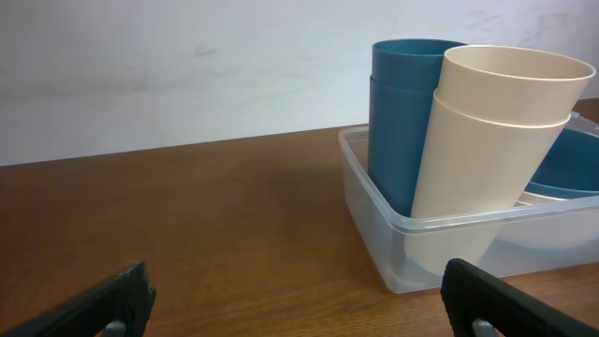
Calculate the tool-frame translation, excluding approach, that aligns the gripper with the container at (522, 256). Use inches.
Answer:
Right: 8.1 in and down: 4.8 in.
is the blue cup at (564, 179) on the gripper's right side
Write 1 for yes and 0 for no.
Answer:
1
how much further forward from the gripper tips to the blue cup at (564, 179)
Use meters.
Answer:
0.250 m.
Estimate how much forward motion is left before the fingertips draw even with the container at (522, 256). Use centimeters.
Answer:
14.3 cm.
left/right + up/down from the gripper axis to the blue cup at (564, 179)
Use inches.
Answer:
Right: 12.6 in and down: 3.9 in.
